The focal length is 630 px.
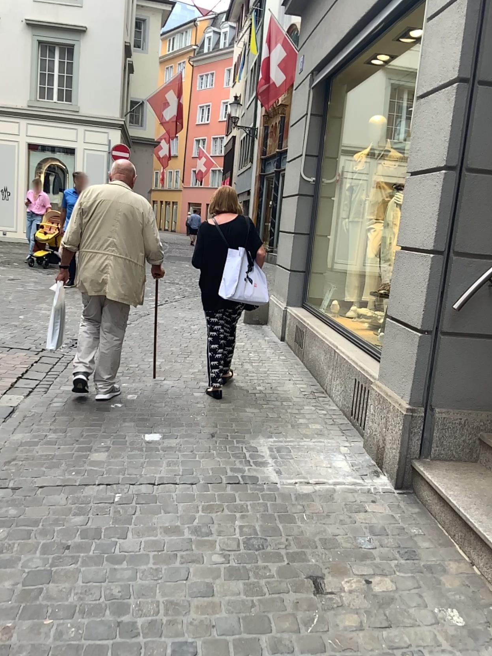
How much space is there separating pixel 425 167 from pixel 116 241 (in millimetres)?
2064

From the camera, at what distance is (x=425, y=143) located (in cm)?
327

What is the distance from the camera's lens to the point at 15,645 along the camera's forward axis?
1.99 meters

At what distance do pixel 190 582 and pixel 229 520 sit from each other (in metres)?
0.51

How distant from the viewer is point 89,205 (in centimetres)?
417

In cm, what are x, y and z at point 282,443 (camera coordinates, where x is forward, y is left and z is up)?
(382, -22, -70)

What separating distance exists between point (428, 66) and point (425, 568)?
2432 millimetres

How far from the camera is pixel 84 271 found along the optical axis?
4273 mm

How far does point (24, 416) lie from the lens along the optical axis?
4021 mm

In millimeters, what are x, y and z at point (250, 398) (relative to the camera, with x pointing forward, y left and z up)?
(4682, -31, -525)

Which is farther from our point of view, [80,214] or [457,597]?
[80,214]

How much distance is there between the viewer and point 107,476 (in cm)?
323

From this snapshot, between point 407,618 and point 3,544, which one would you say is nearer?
point 407,618

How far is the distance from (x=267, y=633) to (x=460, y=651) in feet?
2.09

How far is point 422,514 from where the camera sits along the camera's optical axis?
9.88 ft

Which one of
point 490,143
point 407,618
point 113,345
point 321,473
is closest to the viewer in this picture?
point 407,618

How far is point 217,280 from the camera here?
4498 millimetres

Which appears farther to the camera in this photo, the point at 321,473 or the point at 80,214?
the point at 80,214

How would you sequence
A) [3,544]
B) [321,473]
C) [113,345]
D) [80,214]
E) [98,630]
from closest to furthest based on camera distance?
[98,630] < [3,544] < [321,473] < [80,214] < [113,345]

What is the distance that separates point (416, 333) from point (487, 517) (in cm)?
103

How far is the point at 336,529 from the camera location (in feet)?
9.26

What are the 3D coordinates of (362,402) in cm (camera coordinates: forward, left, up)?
(402, -75, -47)

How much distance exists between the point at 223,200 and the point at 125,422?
171 centimetres
